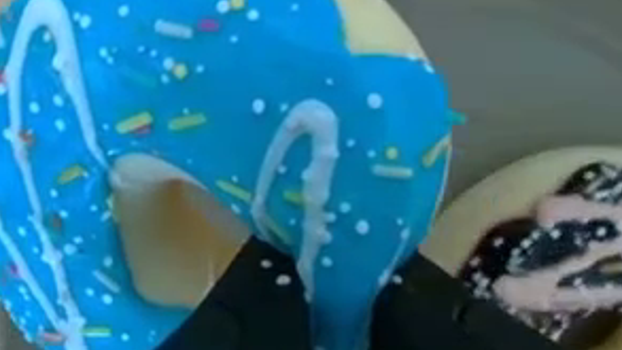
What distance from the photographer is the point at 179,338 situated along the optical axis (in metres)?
0.066

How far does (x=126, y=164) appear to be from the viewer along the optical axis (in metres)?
0.093

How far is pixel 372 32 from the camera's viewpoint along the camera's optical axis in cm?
8.0

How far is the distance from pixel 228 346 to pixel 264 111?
0.099 ft

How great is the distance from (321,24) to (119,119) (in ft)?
0.099

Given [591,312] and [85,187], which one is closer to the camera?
[85,187]

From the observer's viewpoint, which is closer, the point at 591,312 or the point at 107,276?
the point at 107,276

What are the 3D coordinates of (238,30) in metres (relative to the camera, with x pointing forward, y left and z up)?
(0.081, 0.009, 0.017)

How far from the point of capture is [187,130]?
0.087 metres

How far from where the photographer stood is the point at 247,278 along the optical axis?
80 mm

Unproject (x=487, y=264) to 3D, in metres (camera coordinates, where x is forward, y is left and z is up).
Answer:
(0.136, -0.033, -0.017)

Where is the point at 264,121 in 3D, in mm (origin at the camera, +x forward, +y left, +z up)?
(84, 6, 7)

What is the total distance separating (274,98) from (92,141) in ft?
0.090

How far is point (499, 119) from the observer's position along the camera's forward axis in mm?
154

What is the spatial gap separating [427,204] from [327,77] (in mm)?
19

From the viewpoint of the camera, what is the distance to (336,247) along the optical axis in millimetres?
83

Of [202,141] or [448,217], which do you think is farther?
[448,217]

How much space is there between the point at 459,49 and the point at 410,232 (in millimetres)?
76

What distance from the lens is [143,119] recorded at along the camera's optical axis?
0.290 feet

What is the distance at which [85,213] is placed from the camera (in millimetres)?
96

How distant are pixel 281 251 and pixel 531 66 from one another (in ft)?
0.282
